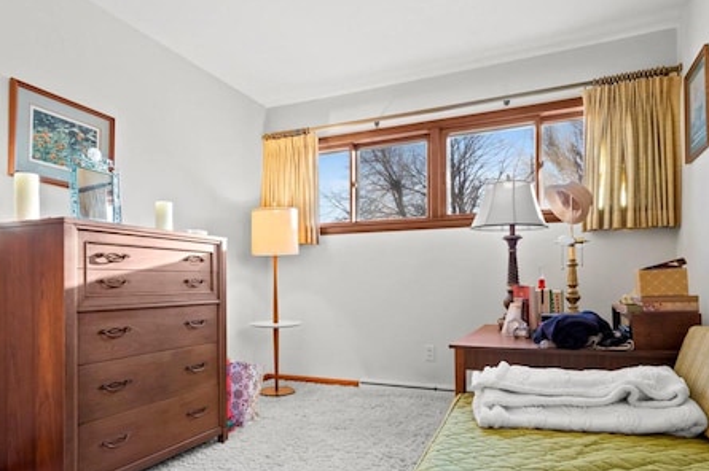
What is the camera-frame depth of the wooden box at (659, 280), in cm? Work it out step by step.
Edge pixels: (636, 284), (688, 281)
Physical size across the view ~ 20.0 cm
Size in the image = sqrt((688 - 636)**2 + (284 - 281)**2) = 52 px
Focal length ~ 490 px
Depth = focal length * physical size / size in the image = 490 * 20.0 / 52 = 188.5 cm
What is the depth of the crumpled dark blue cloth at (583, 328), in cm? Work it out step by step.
Edge pixels: (531, 337), (613, 329)
Physical size across the view ~ 32.1 cm
Size in the image = sqrt((613 - 531)**2 + (337 - 329)**2) = 82 px
Depth = focal length * physical size / size in the image = 490 * 32.1 / 82 = 191.8 cm
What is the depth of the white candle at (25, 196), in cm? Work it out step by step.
Edge pixels: (26, 172), (28, 220)
Physical size across the view ~ 19.5 cm
Size in the image = sqrt((28 - 26)**2 + (220 - 172)**2) = 48 px
Depth = focal length * physical size / size in the image = 490 * 19.5 / 48 = 199.1 cm
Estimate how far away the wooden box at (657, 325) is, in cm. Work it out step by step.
Edge pixels: (612, 316), (701, 318)
Physical size across the view ~ 33.6 cm
Size in the image = sqrt((701 - 612)**2 + (318 - 316)**2) = 89 px
Depth = focal length * physical size / size in the image = 490 * 33.6 / 89 = 185.0 cm
